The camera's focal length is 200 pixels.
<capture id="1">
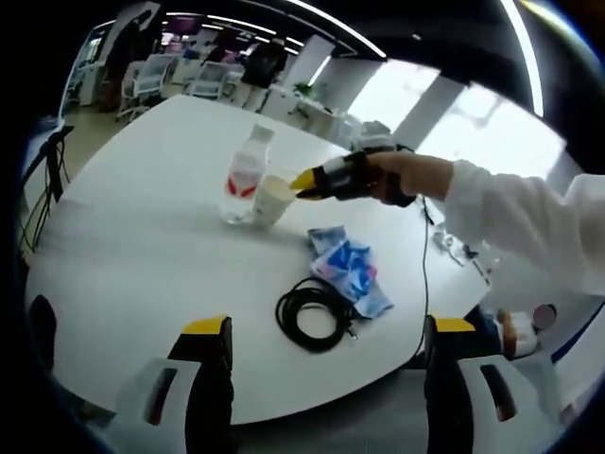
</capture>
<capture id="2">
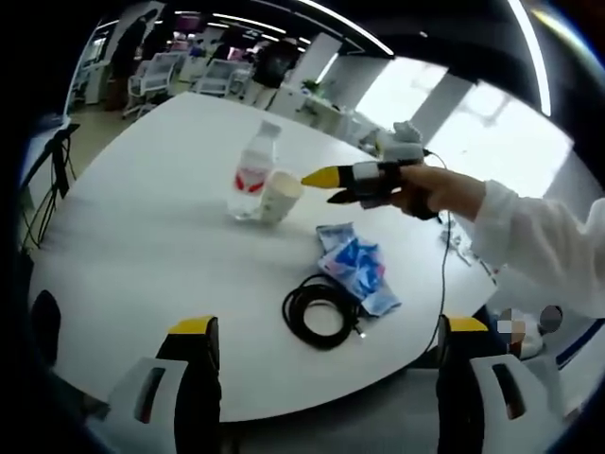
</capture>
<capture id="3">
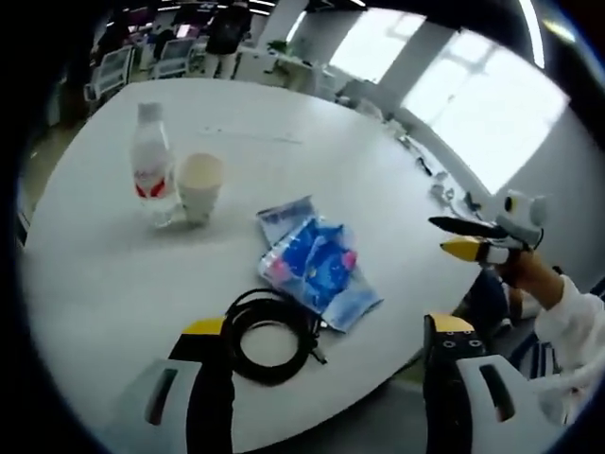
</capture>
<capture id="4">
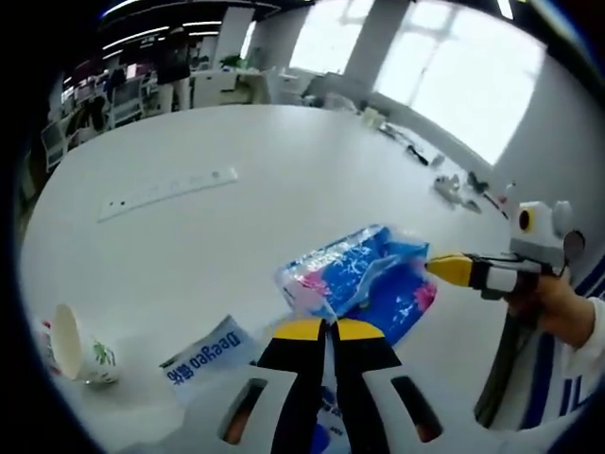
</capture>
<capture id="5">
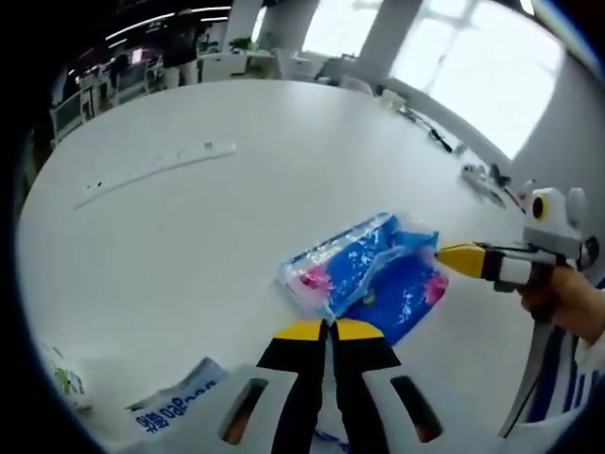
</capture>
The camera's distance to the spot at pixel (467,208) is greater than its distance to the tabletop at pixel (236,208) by 0.6 ft.
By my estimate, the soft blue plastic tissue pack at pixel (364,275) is 0.5 ft from the camera.
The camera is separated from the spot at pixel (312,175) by 0.9 ft.
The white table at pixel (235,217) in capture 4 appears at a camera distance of 0.9 ft.
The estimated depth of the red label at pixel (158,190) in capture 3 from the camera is 0.6 ft.
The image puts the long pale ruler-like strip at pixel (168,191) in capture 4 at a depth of 0.9 ft.
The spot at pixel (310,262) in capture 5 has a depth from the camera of 0.5 ft.
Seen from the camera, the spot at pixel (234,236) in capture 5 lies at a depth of 0.6 ft.
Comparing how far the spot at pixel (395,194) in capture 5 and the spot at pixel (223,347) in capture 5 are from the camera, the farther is the spot at pixel (395,194) in capture 5.
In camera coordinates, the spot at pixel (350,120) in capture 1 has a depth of 12.0 ft.
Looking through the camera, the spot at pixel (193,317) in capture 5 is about 0.4 ft away.
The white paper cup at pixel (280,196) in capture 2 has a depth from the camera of 1.0 ft.
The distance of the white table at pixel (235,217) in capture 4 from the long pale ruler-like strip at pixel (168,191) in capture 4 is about 0.5 ft.
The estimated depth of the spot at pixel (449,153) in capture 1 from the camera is 7.1 ft.
